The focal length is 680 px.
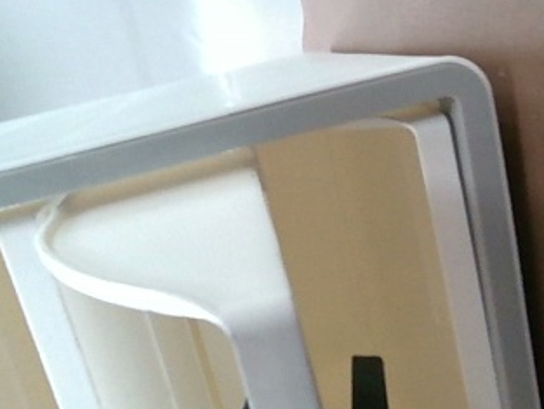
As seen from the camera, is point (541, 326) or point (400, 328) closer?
point (541, 326)

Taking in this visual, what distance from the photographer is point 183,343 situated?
0.855 ft

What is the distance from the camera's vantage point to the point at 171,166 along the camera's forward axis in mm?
208

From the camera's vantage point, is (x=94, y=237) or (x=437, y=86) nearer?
(x=94, y=237)

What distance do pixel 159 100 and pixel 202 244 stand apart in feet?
0.546

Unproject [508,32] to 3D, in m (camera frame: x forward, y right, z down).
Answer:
(0.206, 0.076, -0.055)

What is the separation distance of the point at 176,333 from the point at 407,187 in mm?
101

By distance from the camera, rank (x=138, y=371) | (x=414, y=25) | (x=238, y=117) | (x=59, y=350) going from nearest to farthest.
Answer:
(x=238, y=117), (x=59, y=350), (x=138, y=371), (x=414, y=25)

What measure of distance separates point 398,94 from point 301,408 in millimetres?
113

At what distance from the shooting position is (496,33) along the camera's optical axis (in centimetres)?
21.6

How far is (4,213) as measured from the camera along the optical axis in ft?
0.707

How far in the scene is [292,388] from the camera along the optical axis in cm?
13.0

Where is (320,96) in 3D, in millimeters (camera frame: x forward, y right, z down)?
(206, 15, -33)

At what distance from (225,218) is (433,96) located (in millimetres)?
82

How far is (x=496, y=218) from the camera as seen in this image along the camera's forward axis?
0.224 meters

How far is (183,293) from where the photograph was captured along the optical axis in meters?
0.136

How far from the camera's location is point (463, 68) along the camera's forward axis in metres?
0.210

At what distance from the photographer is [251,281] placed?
0.445ft

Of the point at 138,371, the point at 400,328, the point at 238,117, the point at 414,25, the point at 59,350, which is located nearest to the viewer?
the point at 238,117

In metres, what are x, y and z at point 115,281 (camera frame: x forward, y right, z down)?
(0.148, -0.032, 0.016)

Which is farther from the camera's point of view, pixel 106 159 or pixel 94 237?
pixel 106 159

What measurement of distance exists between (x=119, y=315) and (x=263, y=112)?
9.0cm

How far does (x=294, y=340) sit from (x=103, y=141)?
0.349 feet
